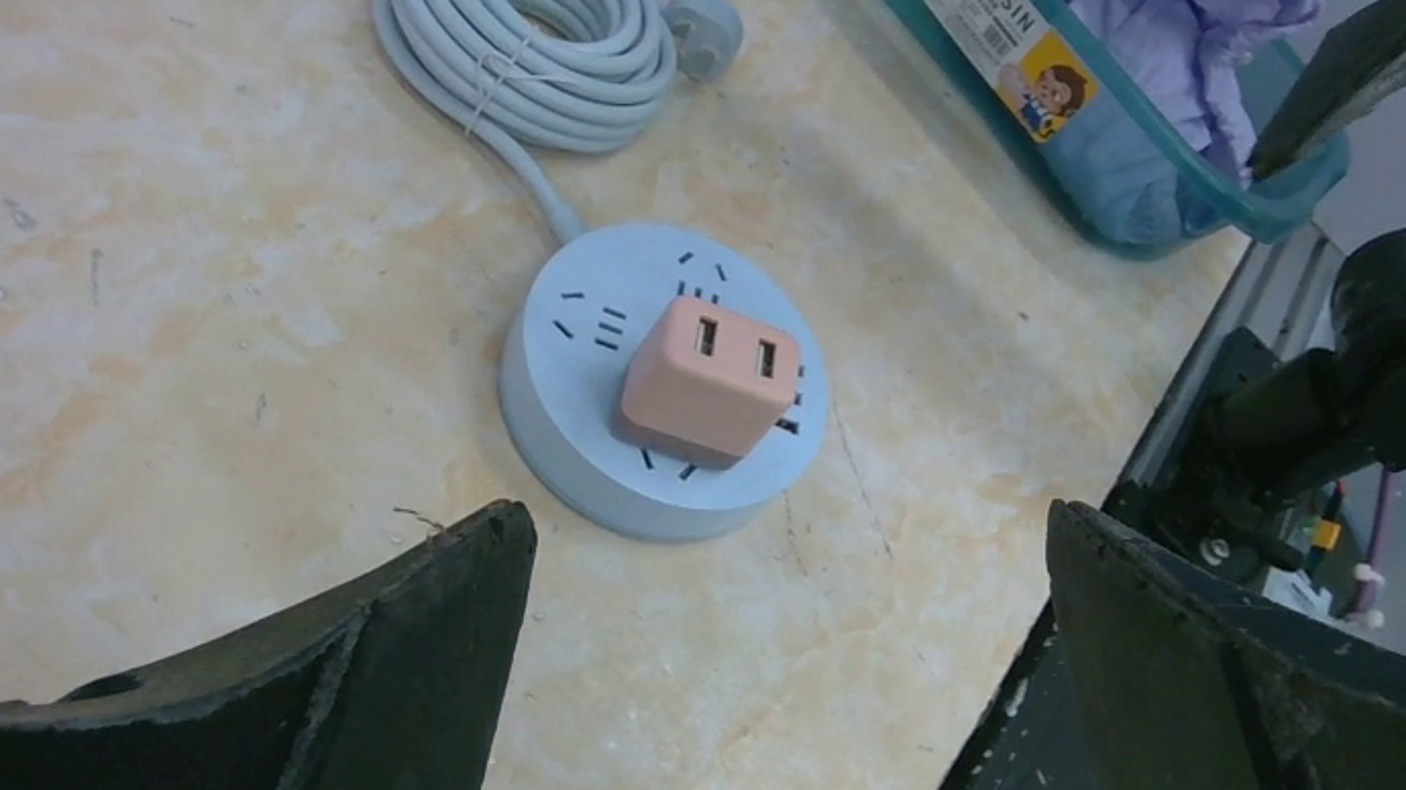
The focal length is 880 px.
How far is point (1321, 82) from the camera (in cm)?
20.8
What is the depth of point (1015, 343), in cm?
43.1
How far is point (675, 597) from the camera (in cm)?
28.1
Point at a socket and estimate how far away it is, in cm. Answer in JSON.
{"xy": [608, 284], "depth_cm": 28.8}
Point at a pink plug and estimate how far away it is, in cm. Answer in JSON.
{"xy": [710, 387], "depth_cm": 23.6}
